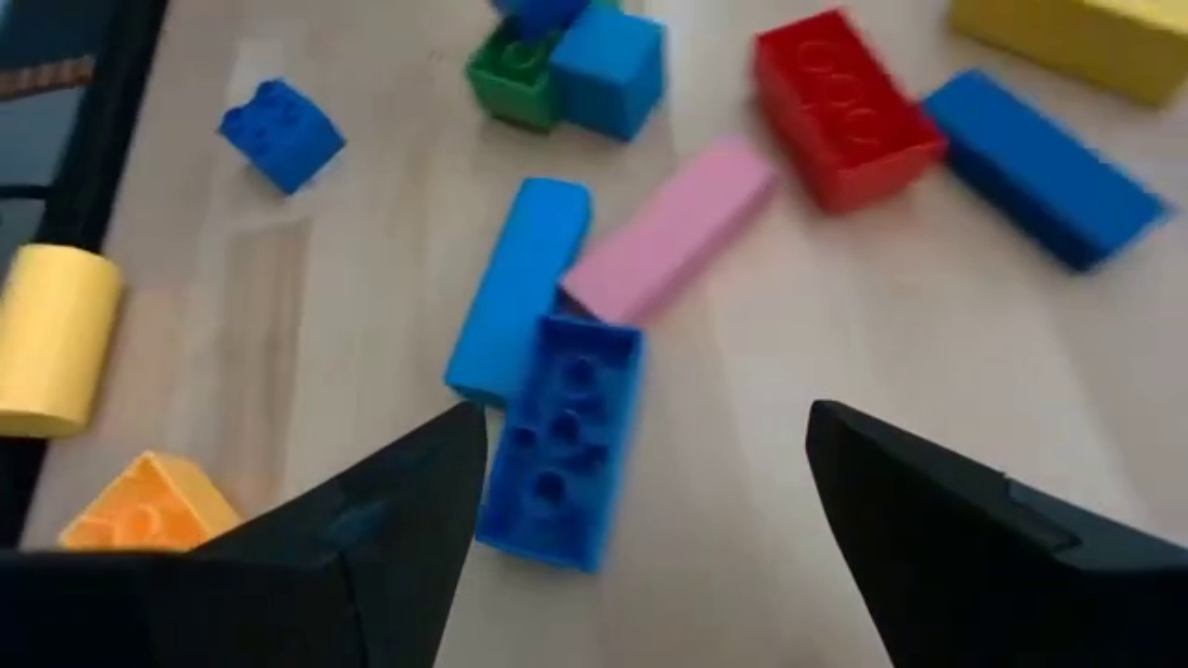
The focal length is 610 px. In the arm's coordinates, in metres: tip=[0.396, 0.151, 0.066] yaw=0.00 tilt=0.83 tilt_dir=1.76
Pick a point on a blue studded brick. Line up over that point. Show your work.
Blue studded brick: pixel (561, 440)
Where the gripper would land: (676, 502)
Offset right in the image ≈ -0.028 m
Offset up in the image ≈ 0.013 m
Image right, in the arm's axes = (cos(yaw), sin(yaw)) = (cos(0.00), sin(0.00)) = (1.000, 0.000)
Image up, in the arm's axes = (-sin(yaw), cos(yaw)) = (0.000, 1.000)
Move = offset right × image right + offset up × image up = -0.028 × (1.000, 0.000) + 0.013 × (0.000, 1.000) = (-0.028, 0.013) m
Goal = tip + move = (0.396, 0.151) + (-0.028, 0.013) = (0.368, 0.164) m
Distance to move = √((-0.028)² + 0.013²) = 0.031 m
Lined up before the move (within 0.02 m)? 0.031 ≥ 0.02, so no
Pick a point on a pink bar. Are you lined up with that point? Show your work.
Pink bar: pixel (669, 231)
Where the gripper would land: (676, 502)
Offset right in the image ≈ 0.003 m
Offset up in the image ≈ 0.079 m
Image right, in the arm's axes = (cos(yaw), sin(yaw)) = (cos(0.00), sin(0.00)) = (1.000, 0.000)
Image up, in the arm's axes = (-sin(yaw), cos(yaw)) = (0.000, 1.000)
Move = offset right × image right + offset up × image up = 0.003 × (1.000, 0.000) + 0.079 × (0.000, 1.000) = (0.003, 0.079) m
Goal = tip + move = (0.396, 0.151) + (0.003, 0.079) = (0.399, 0.230) m
Distance to move = √(0.003² + 0.079²) = 0.079 m
Lined up (within 0.02 m)? 0.079 ≥ 0.02, so no
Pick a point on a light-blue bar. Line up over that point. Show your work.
Light-blue bar: pixel (516, 286)
Where the gripper would land: (676, 502)
Offset right in the image ≈ -0.044 m
Offset up in the image ≈ 0.063 m
Image right, in the arm's axes = (cos(yaw), sin(yaw)) = (cos(0.00), sin(0.00)) = (1.000, 0.000)
Image up, in the arm's axes = (-sin(yaw), cos(yaw)) = (0.000, 1.000)
Move = offset right × image right + offset up × image up = -0.044 × (1.000, 0.000) + 0.063 × (0.000, 1.000) = (-0.044, 0.063) m
Goal = tip + move = (0.396, 0.151) + (-0.044, 0.063) = (0.352, 0.214) m
Distance to move = √((-0.044)² + 0.063²) = 0.077 m
Lined up before the move (within 0.02 m)? 0.077 ≥ 0.02, so no
